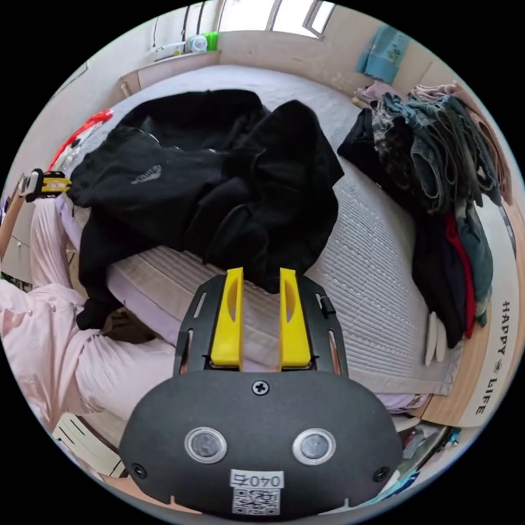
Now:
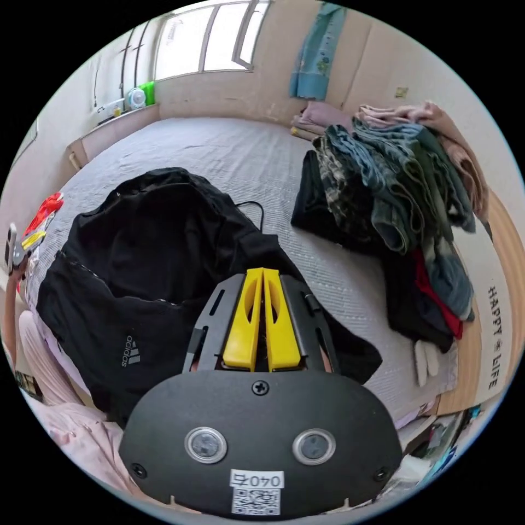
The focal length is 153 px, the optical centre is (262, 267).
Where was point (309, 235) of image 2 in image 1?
[353, 167]
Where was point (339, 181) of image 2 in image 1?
[387, 124]
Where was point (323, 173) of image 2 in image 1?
[374, 121]
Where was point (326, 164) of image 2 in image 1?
[378, 117]
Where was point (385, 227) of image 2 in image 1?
[422, 162]
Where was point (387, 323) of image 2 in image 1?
[411, 272]
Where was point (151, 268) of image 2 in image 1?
[199, 142]
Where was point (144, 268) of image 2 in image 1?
[192, 142]
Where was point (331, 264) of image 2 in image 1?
[368, 193]
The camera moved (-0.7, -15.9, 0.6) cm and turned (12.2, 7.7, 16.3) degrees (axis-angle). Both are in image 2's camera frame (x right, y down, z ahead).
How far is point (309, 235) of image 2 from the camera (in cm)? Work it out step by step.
Match in image 1: (353, 167)
Lens distortion: too large to triangulate
Depth by eye ≈ 38.4 cm
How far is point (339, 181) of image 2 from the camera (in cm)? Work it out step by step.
Match in image 1: (387, 124)
Lens distortion: too large to triangulate
Depth by eye ≈ 27.2 cm
